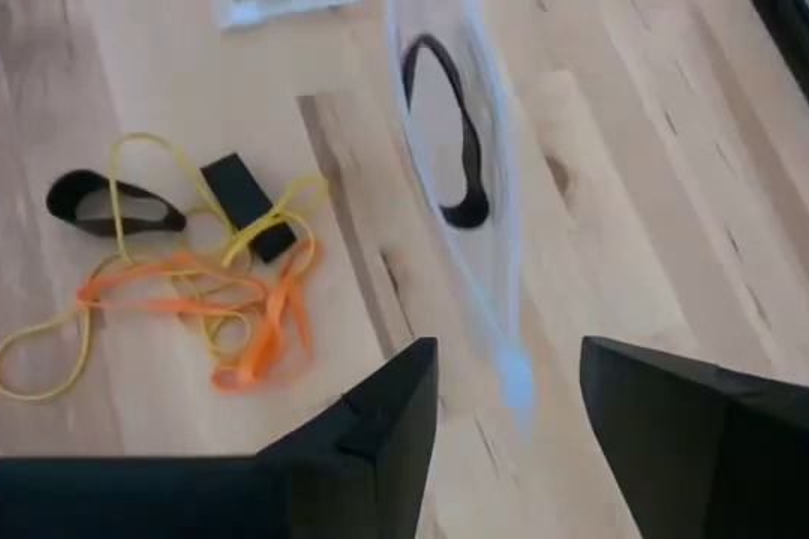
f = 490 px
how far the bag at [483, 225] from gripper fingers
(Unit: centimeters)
~17.5 centimeters
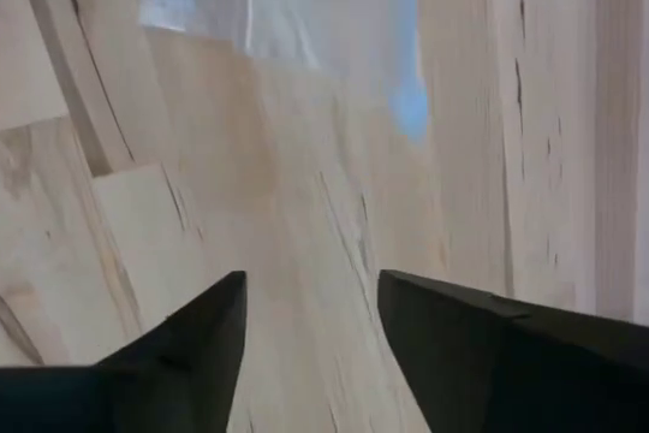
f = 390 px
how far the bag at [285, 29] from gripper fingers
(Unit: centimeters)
~13.5 centimeters
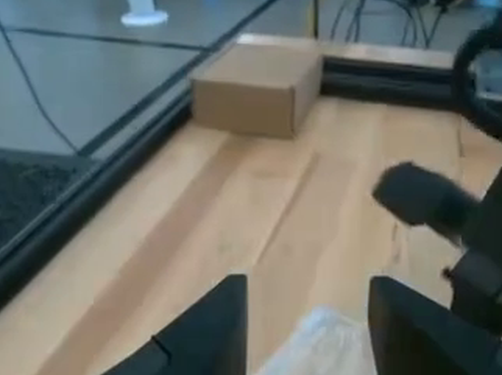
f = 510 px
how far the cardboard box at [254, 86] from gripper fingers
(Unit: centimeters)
~38.6 centimeters
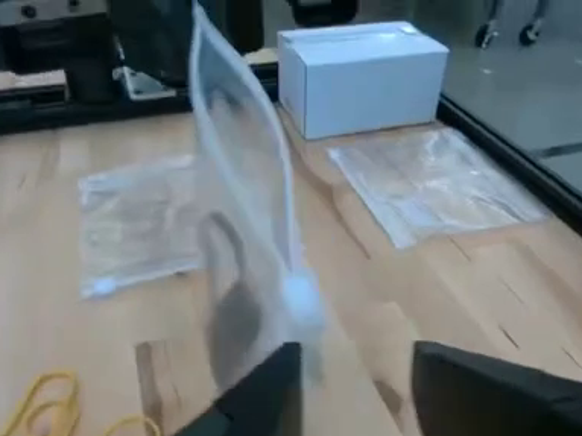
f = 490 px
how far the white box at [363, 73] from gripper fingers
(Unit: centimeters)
~44.0 centimeters
